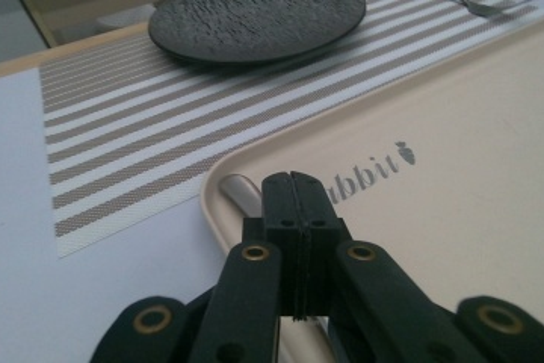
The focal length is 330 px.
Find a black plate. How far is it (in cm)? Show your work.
Location: (227, 32)
Opposite edges: (148, 31), (349, 31)
Span in the image = 349 − 148 = 201 px
True span ≈ 17.9 cm
Distance = focal length × true span ÷ span in the image = 330 × 17.9 ÷ 201 = 29.4 cm
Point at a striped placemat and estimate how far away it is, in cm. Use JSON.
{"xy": [150, 115], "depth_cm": 25.1}
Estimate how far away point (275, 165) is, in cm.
20.1
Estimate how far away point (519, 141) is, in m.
0.197
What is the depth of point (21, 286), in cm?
16.4
